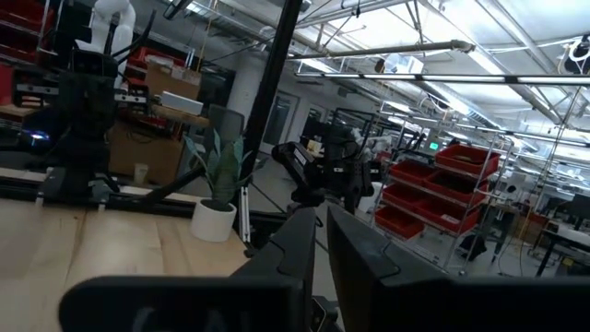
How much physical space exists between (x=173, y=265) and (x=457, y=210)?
3.06 metres

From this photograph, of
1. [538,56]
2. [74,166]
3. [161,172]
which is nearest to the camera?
[74,166]

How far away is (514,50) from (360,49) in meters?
2.00

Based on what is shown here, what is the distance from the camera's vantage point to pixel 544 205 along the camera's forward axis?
3.73m

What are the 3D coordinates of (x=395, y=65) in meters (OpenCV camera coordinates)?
(1.523, -1.619, 4.637)

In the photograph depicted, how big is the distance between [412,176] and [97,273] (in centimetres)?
321.3

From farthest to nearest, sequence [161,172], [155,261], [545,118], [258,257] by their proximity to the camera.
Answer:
[545,118] > [161,172] > [155,261] > [258,257]

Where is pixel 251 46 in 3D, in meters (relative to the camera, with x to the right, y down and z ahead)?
(-0.731, -1.935, 4.711)

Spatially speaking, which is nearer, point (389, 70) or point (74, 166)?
point (74, 166)

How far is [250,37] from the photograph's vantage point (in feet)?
15.32

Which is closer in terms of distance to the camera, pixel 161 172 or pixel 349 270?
pixel 349 270

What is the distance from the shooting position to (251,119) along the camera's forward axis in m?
0.78

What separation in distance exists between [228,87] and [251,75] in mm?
414

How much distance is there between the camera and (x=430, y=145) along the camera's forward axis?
4522 millimetres

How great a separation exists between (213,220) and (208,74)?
4385 millimetres

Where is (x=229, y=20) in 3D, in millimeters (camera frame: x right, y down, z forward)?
(-993, -2154, 4318)

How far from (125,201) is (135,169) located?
6.331 feet

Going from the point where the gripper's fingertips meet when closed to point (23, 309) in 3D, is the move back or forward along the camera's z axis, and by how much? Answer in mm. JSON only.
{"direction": "forward", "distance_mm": 236}

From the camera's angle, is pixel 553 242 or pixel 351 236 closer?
pixel 351 236

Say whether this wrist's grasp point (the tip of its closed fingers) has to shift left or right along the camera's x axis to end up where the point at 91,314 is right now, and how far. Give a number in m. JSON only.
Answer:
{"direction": "left", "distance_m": 0.034}

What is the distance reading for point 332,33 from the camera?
186.76 inches

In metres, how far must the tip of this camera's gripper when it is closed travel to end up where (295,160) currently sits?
0.78

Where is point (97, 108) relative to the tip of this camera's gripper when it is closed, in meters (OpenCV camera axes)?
(-0.342, -0.119, 0.380)

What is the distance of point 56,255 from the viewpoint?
0.45 meters

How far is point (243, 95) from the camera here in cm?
475.9

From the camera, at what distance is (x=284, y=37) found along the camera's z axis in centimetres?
77.3

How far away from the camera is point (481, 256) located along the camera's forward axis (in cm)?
351.2
